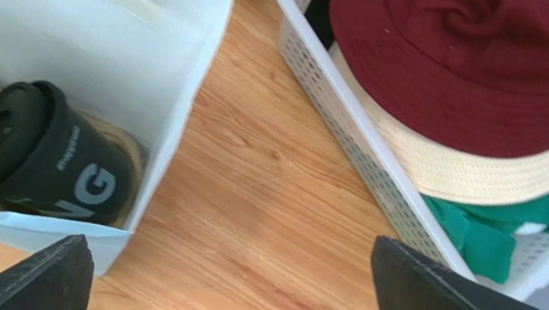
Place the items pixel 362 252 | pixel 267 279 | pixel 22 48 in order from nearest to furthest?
pixel 22 48 < pixel 267 279 < pixel 362 252

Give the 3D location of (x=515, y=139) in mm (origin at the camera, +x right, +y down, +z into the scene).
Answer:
(182, -11, 411)

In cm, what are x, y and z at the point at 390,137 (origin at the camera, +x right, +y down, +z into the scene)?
(9.7, -1.3, 45.0)

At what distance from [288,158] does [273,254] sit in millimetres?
95

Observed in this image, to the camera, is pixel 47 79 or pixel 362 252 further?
pixel 362 252

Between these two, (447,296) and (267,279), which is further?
(267,279)

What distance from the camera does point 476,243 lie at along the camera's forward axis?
42.0cm

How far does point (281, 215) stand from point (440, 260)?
146 millimetres

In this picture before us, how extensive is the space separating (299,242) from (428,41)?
21.0 cm

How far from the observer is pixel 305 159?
52.1cm

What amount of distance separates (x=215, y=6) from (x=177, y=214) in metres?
0.266

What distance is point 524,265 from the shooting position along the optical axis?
0.464m

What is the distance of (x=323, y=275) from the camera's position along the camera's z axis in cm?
49.4

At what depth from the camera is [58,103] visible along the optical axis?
1.081 feet

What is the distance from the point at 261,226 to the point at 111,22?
261 millimetres

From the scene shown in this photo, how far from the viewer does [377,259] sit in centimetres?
14.9

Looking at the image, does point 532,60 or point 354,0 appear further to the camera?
point 354,0

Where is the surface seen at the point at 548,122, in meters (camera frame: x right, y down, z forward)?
(0.203, -0.024, 0.405)

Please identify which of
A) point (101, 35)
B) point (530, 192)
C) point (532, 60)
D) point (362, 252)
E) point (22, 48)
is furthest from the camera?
point (362, 252)

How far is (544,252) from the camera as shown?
47.1cm

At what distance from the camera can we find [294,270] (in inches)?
19.10

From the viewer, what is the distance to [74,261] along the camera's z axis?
12.9 cm

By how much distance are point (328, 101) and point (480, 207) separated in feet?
0.520
